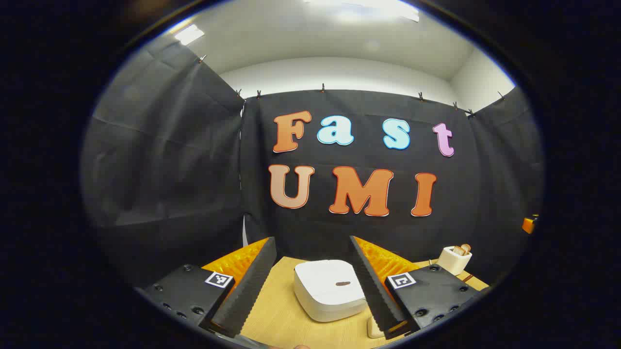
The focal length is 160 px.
<question>distance camera point column 251, row 168</question>
<answer>Approximately 102.0 cm.</answer>
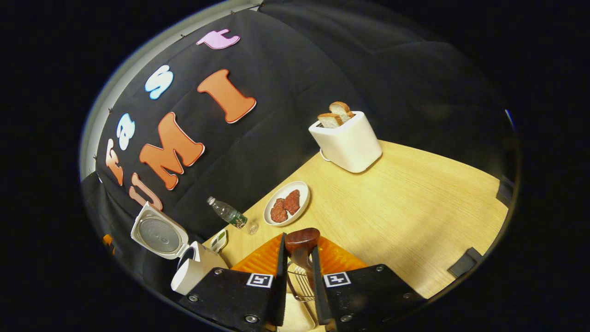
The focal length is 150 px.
<question>distance camera the table at column 405, row 216</question>
<answer>Approximately 20.2 cm.</answer>
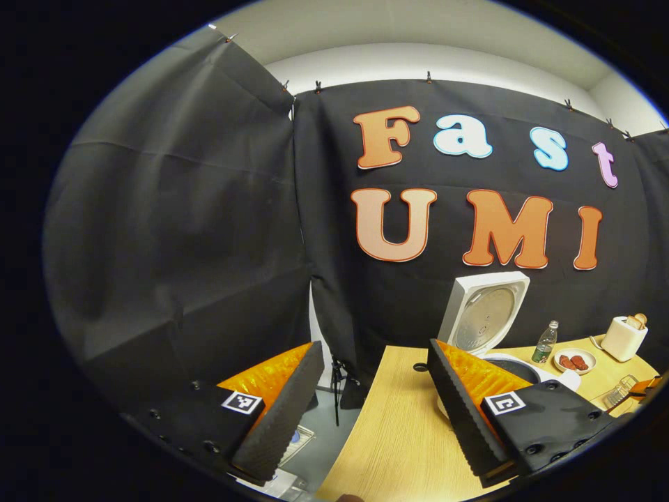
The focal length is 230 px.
<question>distance camera the white rice cooker at column 484, row 317</question>
<answer>Approximately 36.9 cm.</answer>
